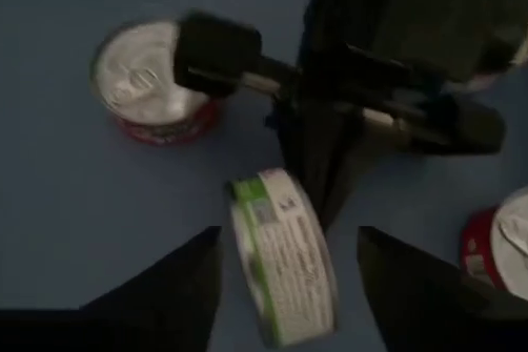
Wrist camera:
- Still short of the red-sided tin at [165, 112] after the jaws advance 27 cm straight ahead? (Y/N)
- N
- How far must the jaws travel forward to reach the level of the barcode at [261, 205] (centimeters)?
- ~2.2 cm
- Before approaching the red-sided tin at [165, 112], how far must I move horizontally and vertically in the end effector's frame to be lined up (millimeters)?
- left: 69 mm, then up: 20 mm
